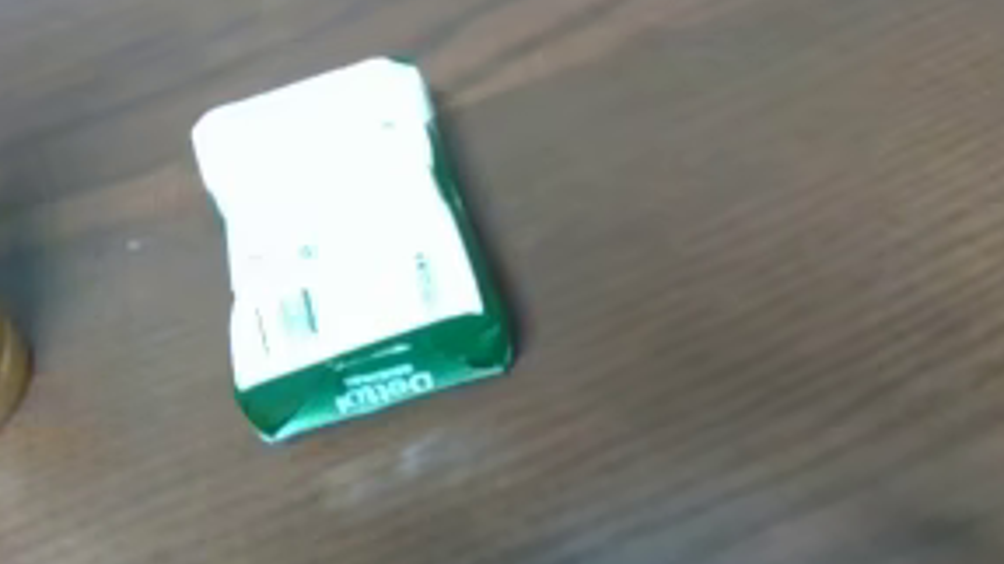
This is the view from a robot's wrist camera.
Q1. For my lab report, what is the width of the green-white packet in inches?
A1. It measures about 2.1 in.

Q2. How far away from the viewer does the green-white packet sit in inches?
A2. The green-white packet sits about 9.2 in away.

